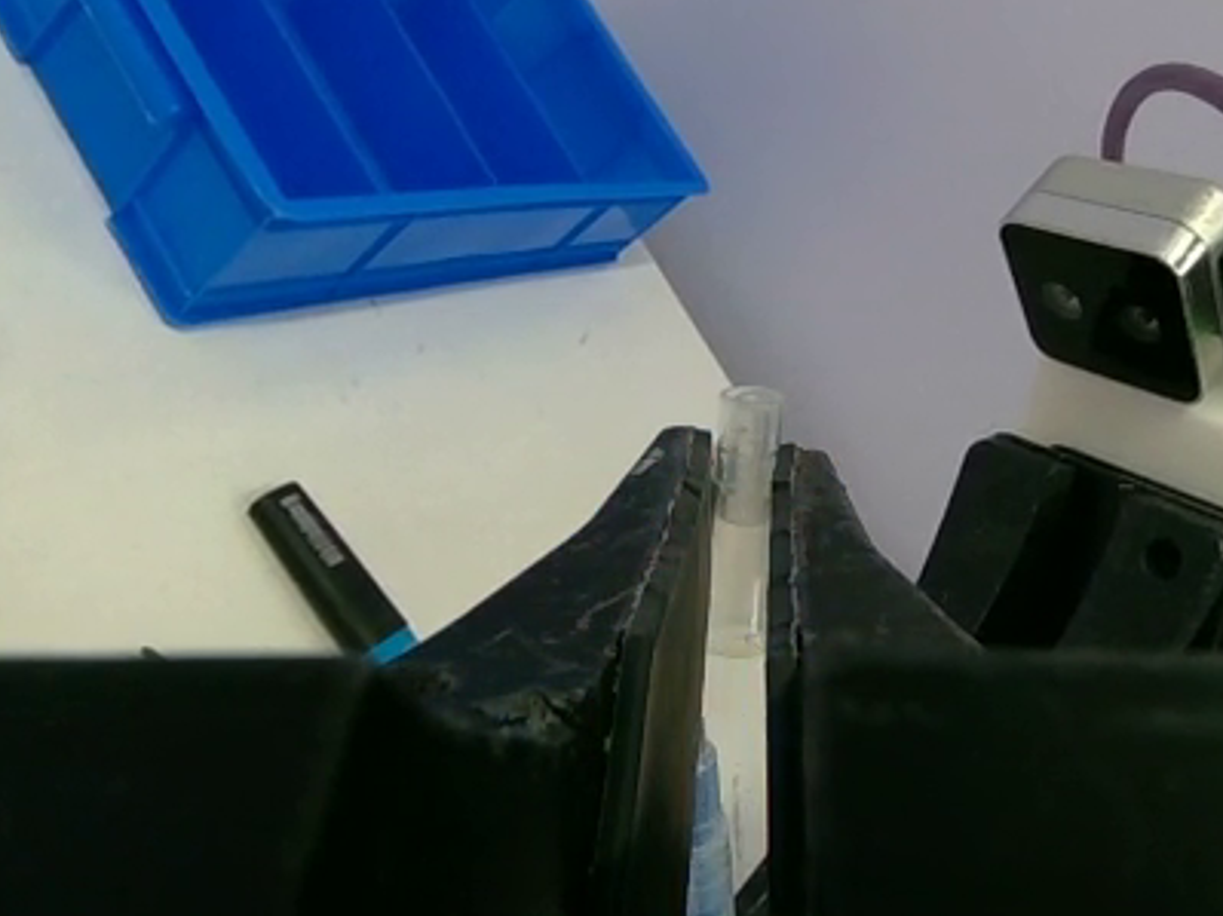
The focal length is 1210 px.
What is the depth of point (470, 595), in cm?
52.4
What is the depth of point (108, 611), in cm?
39.6
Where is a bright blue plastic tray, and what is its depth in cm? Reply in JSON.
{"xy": [228, 19], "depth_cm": 55.2}
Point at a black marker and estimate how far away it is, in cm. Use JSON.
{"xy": [366, 623], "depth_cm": 45.6}
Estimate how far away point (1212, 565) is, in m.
0.207
